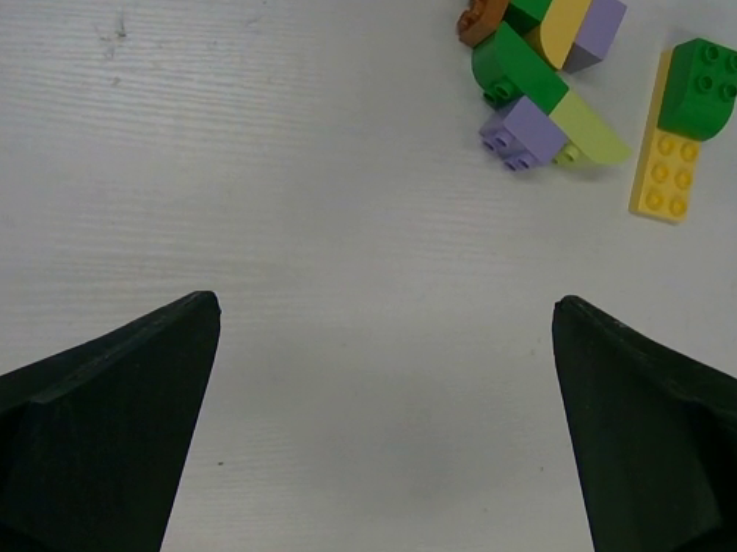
### To put the green block located at (699, 96) dead centre, is aiming the camera a bit more to the left the correct fix?
[a] yes
[b] no
[b] no

### Which half of a mirrored copy of this photo contains the green block located at (699, 96), right or left?
[a] right
[b] left
[b] left

